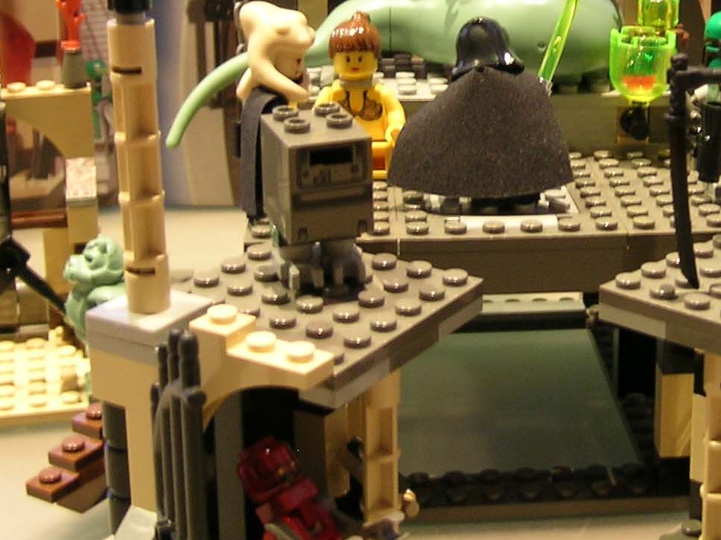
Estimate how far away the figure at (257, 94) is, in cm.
34.4
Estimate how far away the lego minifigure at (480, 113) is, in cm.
34.2
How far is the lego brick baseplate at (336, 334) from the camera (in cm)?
29.0
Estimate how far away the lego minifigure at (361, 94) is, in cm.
36.4
